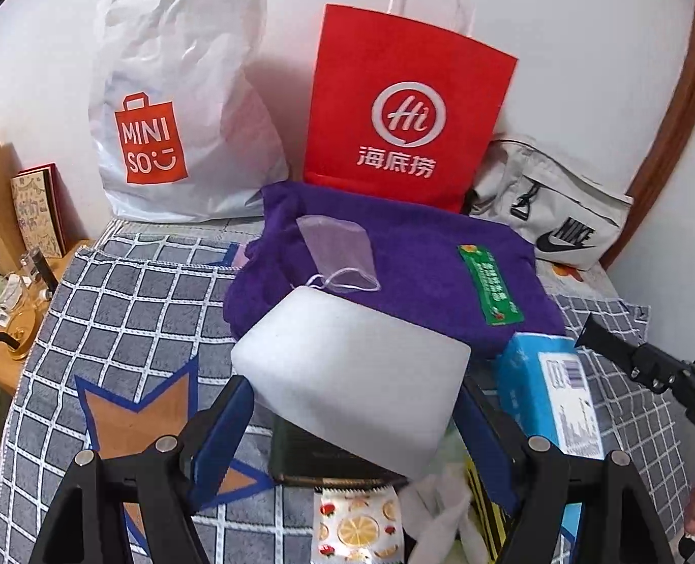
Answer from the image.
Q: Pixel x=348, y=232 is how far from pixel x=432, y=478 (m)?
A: Around 0.281 meters.
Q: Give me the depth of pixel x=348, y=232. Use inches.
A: It's roughly 14.7 inches from the lens.
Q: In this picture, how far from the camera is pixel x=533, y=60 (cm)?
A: I'd estimate 34.3 centimeters.
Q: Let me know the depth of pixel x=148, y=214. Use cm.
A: Around 33.5 centimeters.
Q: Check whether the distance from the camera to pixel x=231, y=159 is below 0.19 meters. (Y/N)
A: N
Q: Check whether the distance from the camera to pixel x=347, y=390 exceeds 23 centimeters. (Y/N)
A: N
